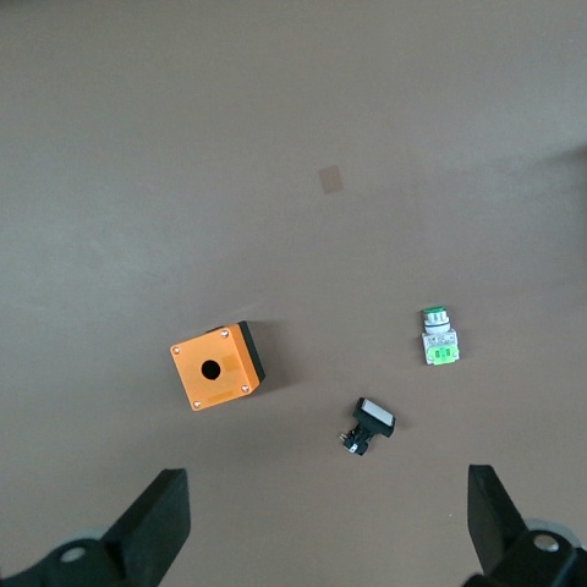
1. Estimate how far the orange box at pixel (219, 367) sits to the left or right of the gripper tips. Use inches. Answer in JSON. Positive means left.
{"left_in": 6}
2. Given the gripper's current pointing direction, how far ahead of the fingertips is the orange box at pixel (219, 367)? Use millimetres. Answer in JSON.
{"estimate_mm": 356}
